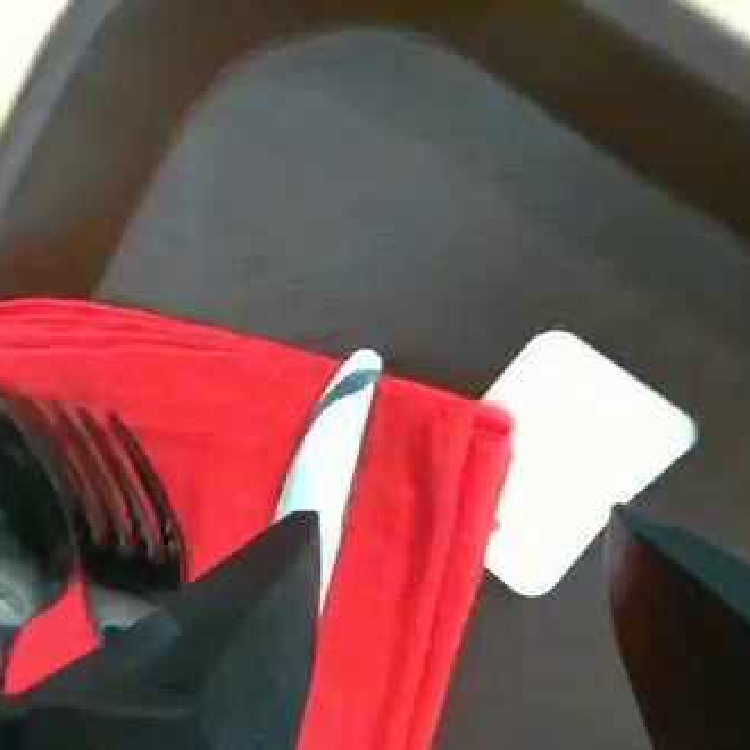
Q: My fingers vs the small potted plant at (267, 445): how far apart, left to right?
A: can't see any small potted plant
Q: Find a small white card. Give the pixel, then the depth in metres.
A: (573, 464), 0.147m
Q: Is the robot's tool lined up with the folded red napkin at (401, 546), allowing 0.037m of error?
A: yep
